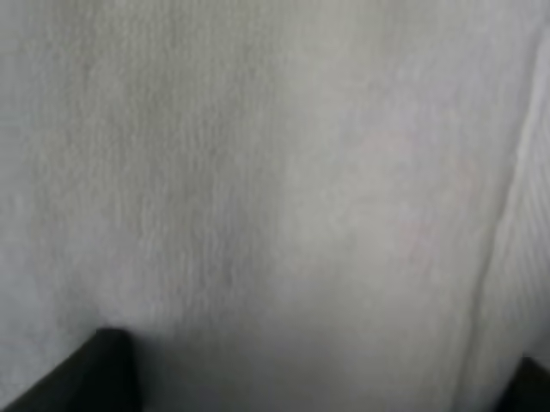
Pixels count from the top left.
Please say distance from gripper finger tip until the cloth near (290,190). 0.040 m
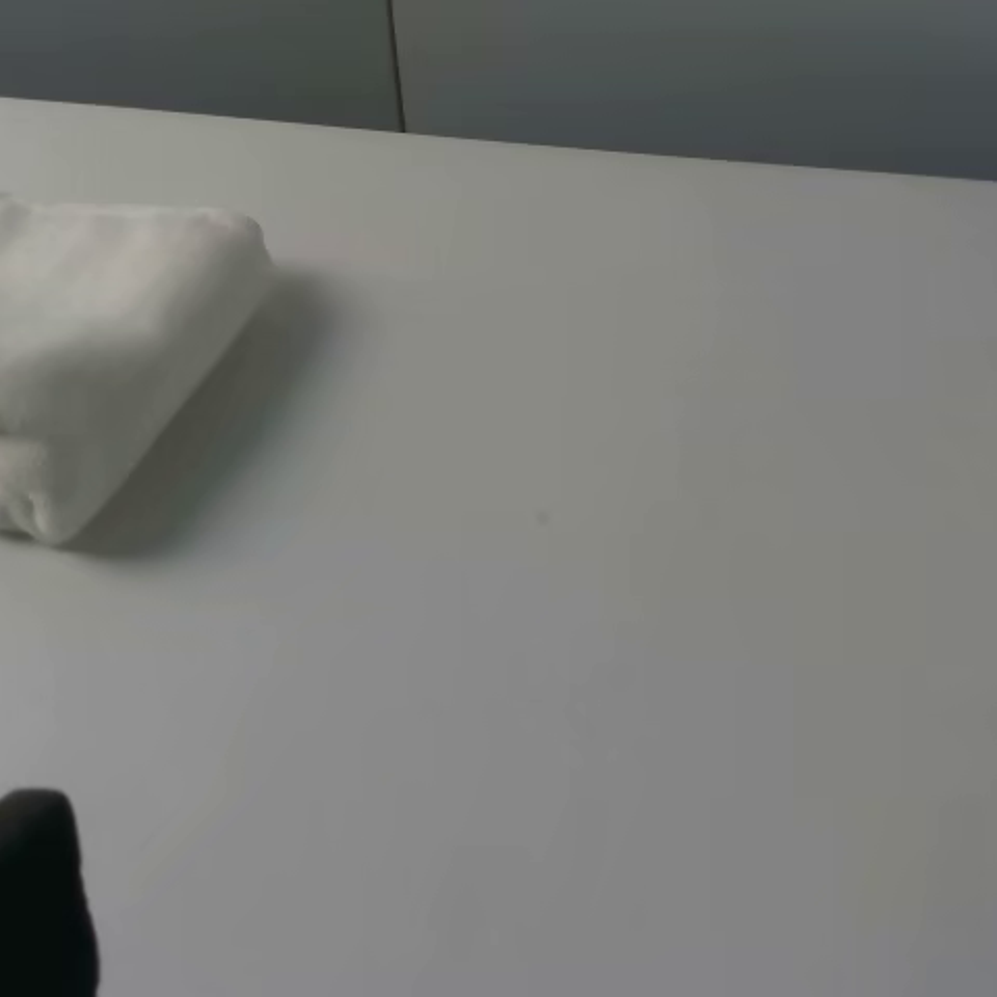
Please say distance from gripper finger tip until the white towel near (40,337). 0.421 m
